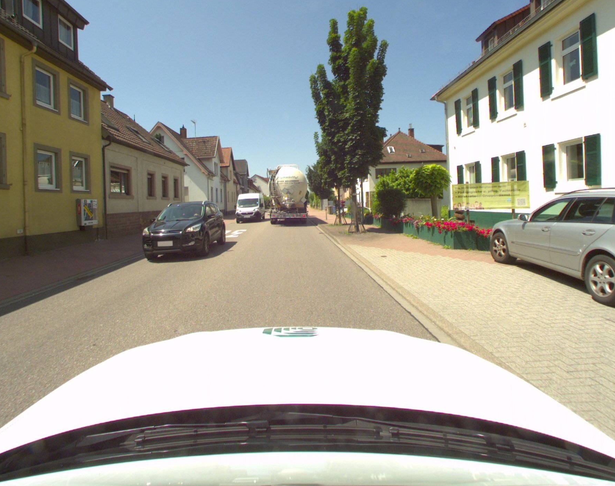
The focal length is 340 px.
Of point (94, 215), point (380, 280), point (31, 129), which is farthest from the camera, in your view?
point (94, 215)

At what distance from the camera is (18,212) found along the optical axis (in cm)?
970

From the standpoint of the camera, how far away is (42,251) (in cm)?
1074

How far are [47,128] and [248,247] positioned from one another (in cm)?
807

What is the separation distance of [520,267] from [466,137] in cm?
1353

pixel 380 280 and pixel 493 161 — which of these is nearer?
pixel 380 280

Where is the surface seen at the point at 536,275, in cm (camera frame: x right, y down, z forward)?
(392, 52, 623)

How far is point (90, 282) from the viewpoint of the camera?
22.8ft

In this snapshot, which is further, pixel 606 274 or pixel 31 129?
pixel 31 129

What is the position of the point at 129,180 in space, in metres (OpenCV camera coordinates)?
(-9.34, -3.21, 16.72)

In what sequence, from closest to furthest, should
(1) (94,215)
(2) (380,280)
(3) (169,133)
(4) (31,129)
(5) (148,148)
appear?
(2) (380,280) < (4) (31,129) < (1) (94,215) < (5) (148,148) < (3) (169,133)

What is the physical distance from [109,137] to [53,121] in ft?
9.76

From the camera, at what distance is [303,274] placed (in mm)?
7056

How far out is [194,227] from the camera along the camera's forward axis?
10620mm

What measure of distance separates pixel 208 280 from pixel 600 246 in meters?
6.18

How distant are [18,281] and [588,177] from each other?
51.7 feet

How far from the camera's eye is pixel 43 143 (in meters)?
10.5

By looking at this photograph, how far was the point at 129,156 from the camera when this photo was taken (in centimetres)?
1652

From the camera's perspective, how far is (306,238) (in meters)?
13.9

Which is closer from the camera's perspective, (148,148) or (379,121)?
(379,121)

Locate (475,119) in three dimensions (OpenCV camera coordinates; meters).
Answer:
(8.45, -6.20, 16.97)

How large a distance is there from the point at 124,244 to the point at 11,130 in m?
5.34

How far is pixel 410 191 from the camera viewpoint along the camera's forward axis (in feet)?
119
